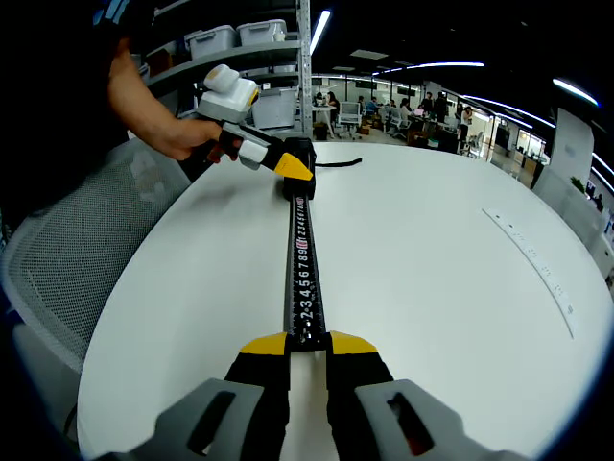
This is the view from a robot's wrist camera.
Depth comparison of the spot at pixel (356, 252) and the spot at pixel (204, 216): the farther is the spot at pixel (204, 216).
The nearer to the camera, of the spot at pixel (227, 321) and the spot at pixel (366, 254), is the spot at pixel (227, 321).
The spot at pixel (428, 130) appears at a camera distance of 359.1 cm.
